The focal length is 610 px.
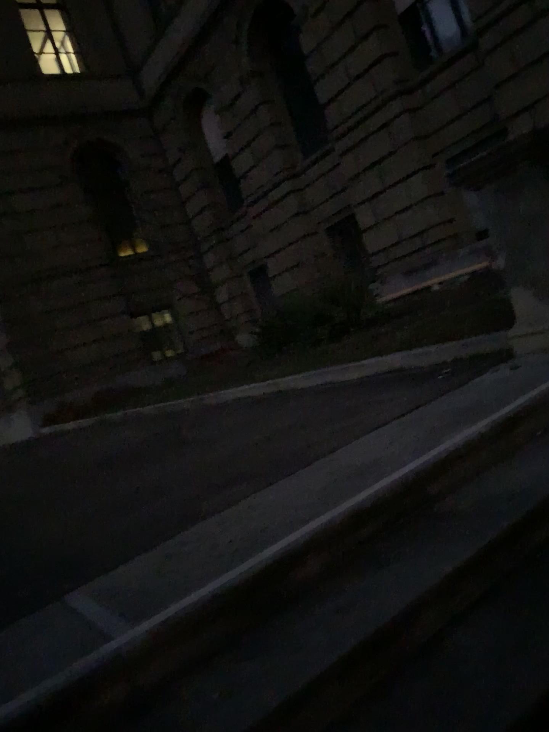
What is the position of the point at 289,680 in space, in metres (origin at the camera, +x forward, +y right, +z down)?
(1.33, 0.03, 0.71)

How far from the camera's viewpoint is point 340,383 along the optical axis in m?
4.68

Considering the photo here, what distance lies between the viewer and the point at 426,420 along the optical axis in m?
2.61

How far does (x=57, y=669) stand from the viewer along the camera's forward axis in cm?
145

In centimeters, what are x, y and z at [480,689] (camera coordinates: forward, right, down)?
(133, 45, 72)

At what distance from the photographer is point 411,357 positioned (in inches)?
169

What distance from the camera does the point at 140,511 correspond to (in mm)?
2904

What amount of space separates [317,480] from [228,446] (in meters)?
1.64

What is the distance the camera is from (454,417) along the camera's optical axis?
2.50 metres

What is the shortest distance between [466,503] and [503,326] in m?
2.20

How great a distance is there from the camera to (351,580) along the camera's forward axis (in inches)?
66.9

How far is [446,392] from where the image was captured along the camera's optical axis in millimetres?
3088

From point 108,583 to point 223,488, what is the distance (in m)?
0.87

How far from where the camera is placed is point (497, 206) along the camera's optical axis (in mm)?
3150

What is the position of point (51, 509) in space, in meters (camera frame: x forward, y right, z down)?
(3.90, -1.43, 0.97)

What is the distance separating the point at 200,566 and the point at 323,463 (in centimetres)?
83
